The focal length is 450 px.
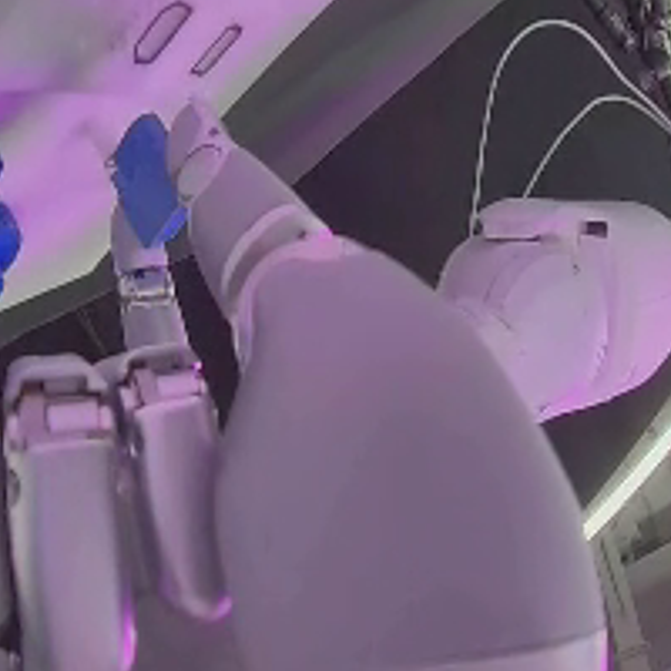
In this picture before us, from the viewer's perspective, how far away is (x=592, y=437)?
46.90 inches

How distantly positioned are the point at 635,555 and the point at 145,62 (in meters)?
3.511

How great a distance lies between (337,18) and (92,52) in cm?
16.2

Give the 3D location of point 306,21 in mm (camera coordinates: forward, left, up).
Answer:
(205, 11, 125)

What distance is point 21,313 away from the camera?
26.3 centimetres

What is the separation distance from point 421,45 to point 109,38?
0.401m

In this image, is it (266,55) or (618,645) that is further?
(618,645)

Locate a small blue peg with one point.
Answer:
(145,169)

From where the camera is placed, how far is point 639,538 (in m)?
2.664

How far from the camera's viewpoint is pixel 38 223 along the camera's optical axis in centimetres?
17.6

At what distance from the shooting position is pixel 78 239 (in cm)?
23.3

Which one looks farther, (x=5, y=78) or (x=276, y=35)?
(x=276, y=35)

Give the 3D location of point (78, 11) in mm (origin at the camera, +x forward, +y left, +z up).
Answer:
(91, 64, 67)

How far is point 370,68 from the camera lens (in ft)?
1.234

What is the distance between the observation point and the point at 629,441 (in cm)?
122.0

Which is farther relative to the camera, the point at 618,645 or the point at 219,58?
the point at 618,645

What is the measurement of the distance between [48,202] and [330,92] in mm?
254

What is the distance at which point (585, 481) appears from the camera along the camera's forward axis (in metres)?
1.223
